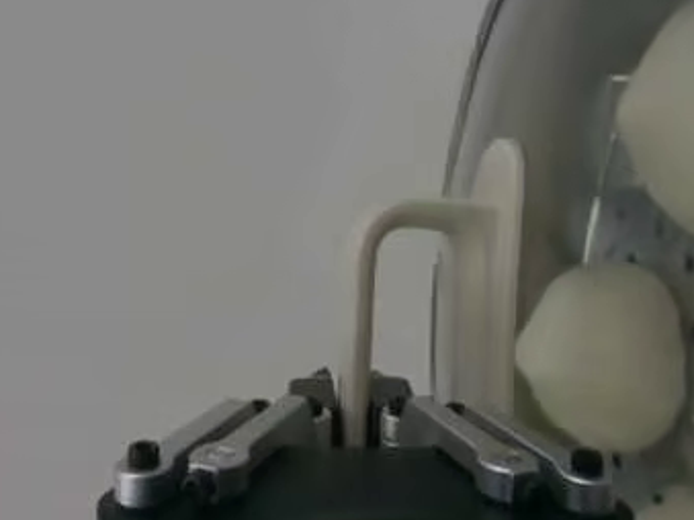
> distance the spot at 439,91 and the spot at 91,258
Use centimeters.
Approximately 29.8 cm.
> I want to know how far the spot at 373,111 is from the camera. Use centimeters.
Approximately 52.1 cm.
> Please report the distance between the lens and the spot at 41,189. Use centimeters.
Approximately 50.2 cm.
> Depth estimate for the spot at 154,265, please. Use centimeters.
Approximately 52.0 cm.
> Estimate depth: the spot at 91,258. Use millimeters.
Approximately 514 mm.
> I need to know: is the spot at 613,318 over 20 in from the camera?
Nope.
